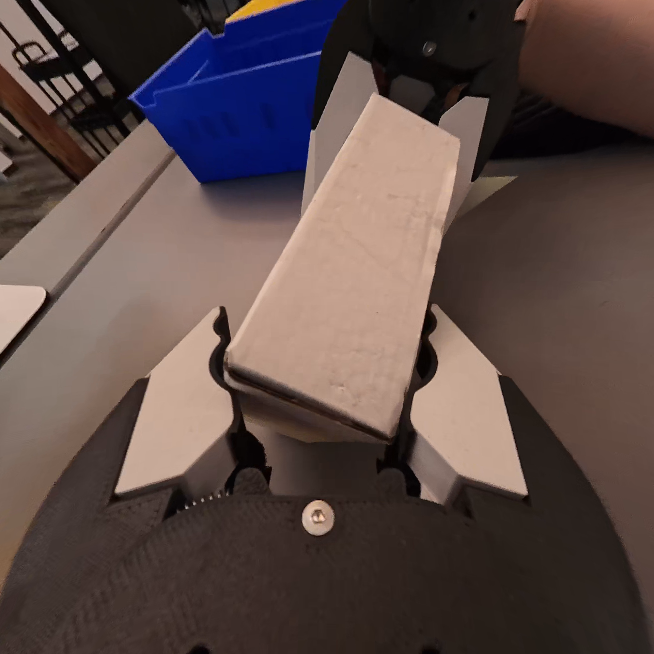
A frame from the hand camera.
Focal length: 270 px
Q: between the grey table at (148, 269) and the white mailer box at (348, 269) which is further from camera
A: Between the grey table at (148, 269) and the white mailer box at (348, 269), the more distant from the lens is the grey table.
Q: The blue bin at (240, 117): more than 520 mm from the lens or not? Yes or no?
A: no
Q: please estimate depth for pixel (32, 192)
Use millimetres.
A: The camera's distance to pixel (32, 192) comes out to 2462 mm.
